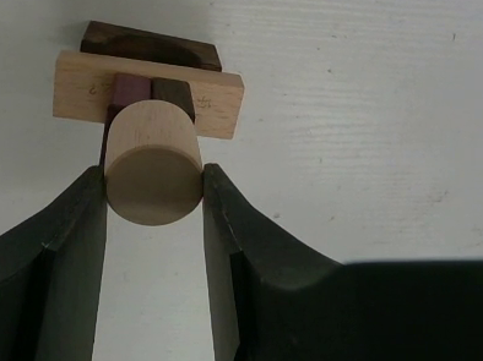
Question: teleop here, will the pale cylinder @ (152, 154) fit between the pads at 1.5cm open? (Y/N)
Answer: N

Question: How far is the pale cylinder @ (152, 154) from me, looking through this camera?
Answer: Approx. 13.7cm

